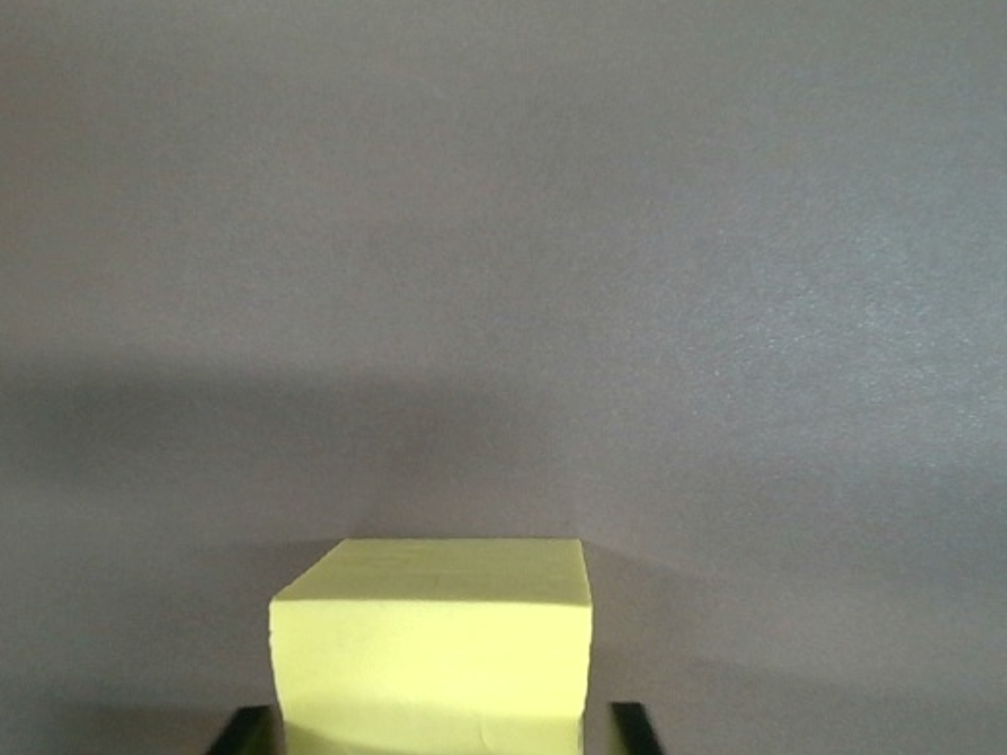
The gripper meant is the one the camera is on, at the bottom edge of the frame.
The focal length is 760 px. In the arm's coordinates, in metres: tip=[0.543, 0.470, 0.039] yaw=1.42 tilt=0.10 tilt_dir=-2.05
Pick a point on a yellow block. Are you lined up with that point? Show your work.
Yellow block: at (432, 650)
Going straight down, the gripper lands at: (440, 732)
Error right in the image ~ 0.003 m
Error up in the image ~ 0.028 m
Image right, in the arm's axes = (cos(yaw), sin(yaw)) = (cos(1.42), sin(1.42)) = (0.150, 0.989)
Image up, in the arm's axes = (-sin(yaw), cos(yaw)) = (-0.989, 0.150)
Move = error right * image right + error up * image up = 0.003 * (0.150, 0.989) + 0.028 * (-0.989, 0.150) = (-0.027, 0.007) m
Target = tip + move = (0.543, 0.470) + (-0.027, 0.007) = (0.516, 0.477) m
Distance to move = sqrt((-0.027)**2 + 0.007**2) = 0.028 m
Lined up (within 0.02 m)? 0.028 >= 0.02, so no
